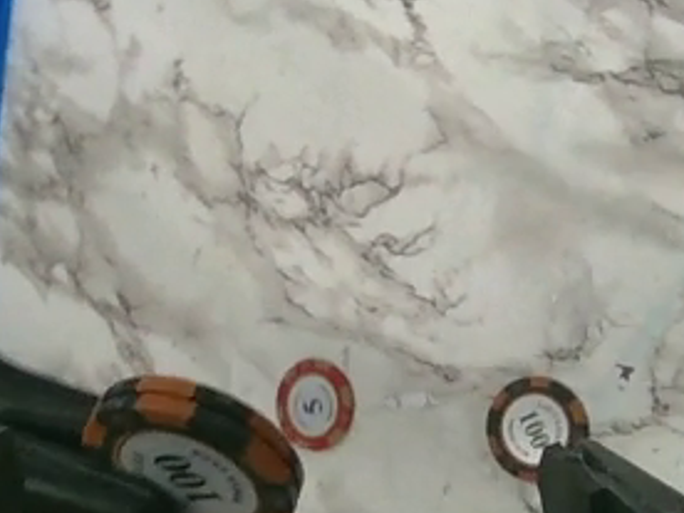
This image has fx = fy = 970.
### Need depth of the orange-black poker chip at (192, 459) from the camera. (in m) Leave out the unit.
0.163

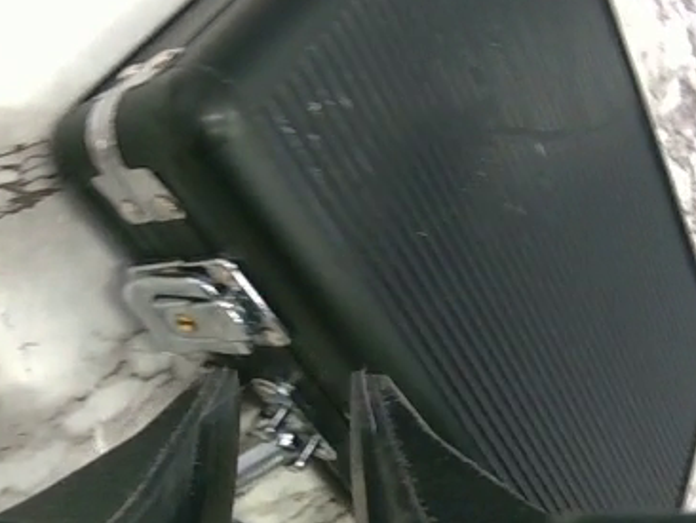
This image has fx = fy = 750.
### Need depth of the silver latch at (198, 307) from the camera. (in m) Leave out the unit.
0.174

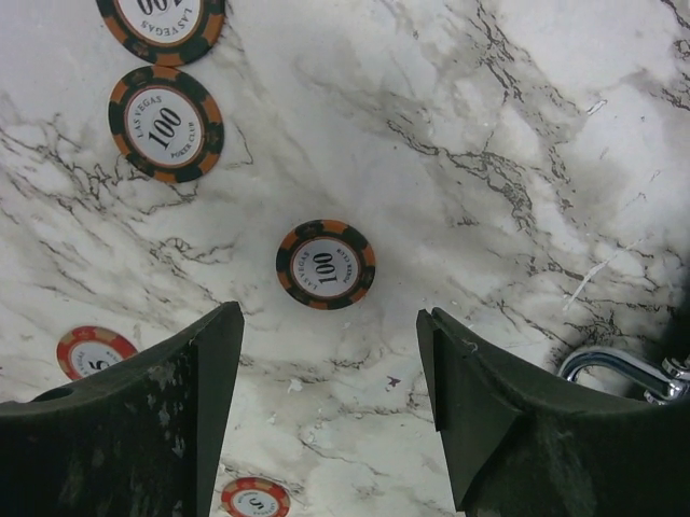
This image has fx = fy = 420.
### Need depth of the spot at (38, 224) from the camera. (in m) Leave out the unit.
0.169

